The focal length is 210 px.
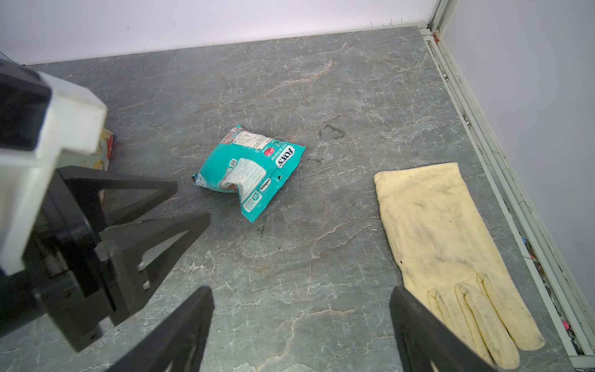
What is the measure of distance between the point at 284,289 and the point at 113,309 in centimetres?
18.6

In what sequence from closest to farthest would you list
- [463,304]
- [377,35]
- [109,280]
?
[109,280] → [463,304] → [377,35]

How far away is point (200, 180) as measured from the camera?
337 mm

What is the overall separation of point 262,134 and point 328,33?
0.326 meters

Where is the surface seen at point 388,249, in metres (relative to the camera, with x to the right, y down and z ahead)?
(0.122, 0.092, 0.291)

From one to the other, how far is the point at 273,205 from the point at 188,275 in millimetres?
152

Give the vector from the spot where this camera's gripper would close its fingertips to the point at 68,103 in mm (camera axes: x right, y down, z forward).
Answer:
(-109, -84, 4)

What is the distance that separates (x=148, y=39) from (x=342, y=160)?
0.614m

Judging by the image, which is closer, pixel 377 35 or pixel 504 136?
pixel 504 136

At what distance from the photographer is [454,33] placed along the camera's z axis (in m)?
0.493

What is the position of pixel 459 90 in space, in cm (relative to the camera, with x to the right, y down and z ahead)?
(32.8, -17.3, 43.2)

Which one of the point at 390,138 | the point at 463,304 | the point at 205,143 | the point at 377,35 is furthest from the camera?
the point at 377,35

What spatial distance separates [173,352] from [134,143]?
18.29 inches

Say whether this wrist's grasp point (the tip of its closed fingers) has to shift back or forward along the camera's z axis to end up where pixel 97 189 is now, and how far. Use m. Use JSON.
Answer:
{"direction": "forward", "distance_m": 0.070}

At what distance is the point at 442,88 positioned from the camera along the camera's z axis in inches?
16.22

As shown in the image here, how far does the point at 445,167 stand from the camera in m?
0.322

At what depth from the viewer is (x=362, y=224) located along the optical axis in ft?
1.011

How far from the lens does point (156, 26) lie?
0.538 meters

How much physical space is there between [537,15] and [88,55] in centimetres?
98.7

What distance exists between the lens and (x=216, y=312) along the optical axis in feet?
0.899

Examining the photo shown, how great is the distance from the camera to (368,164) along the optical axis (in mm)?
352

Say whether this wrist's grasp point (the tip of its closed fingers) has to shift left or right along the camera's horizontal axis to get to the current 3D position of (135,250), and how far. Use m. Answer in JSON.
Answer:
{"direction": "left", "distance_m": 0.102}

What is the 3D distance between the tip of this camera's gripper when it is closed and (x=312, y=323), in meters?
0.204

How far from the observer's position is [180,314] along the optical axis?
3.12 inches

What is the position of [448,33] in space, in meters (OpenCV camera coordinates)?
(0.364, -0.336, 0.513)

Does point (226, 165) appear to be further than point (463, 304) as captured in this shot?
Yes
